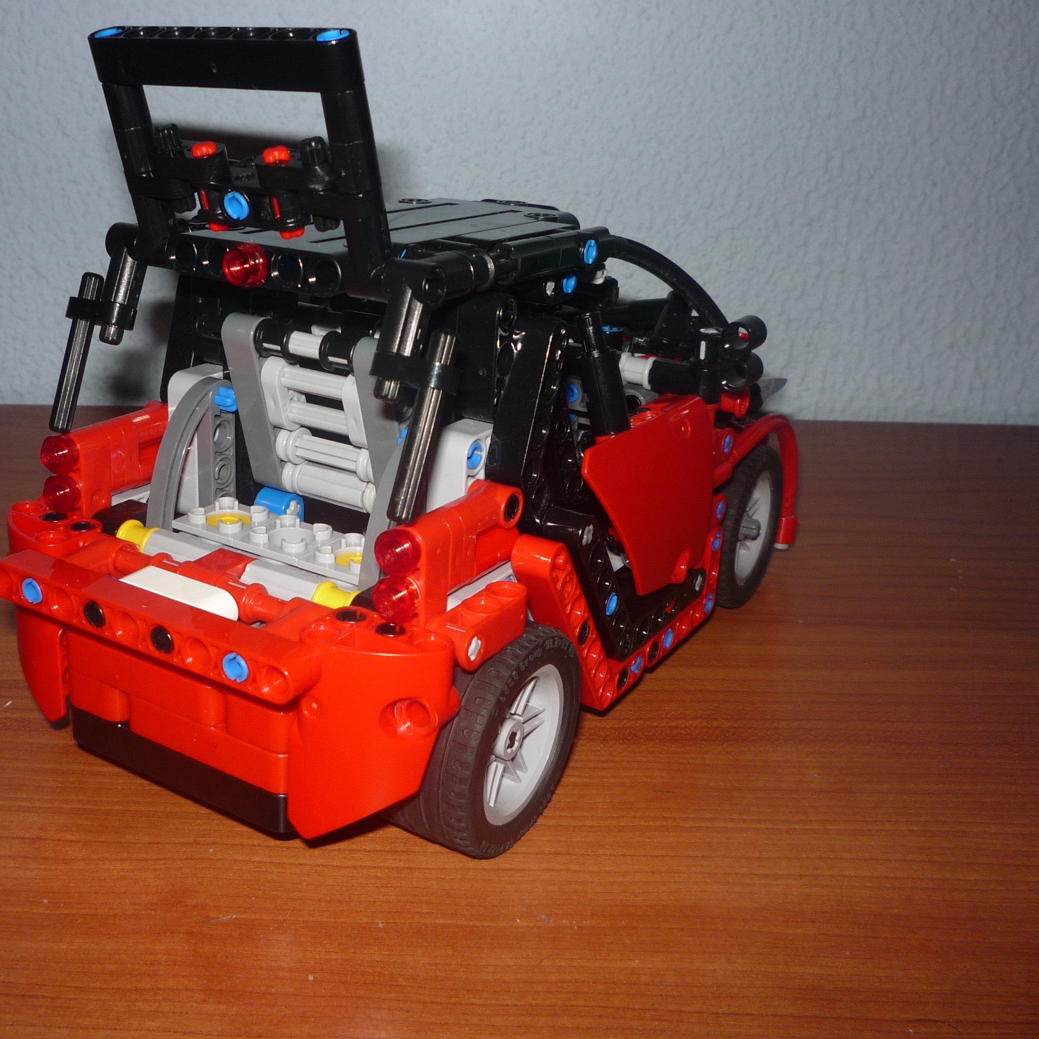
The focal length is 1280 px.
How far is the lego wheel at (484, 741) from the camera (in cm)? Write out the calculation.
Edge pixels: (556, 630), (448, 846)
Actual size ≈ 4.5 cm
Apparent size = √((556 − 448)² + (846 − 630)²) = 241 px
Distance from the camera = focal length × actual size / apparent size = 1280 × 4.5 / 241 = 23.9 cm
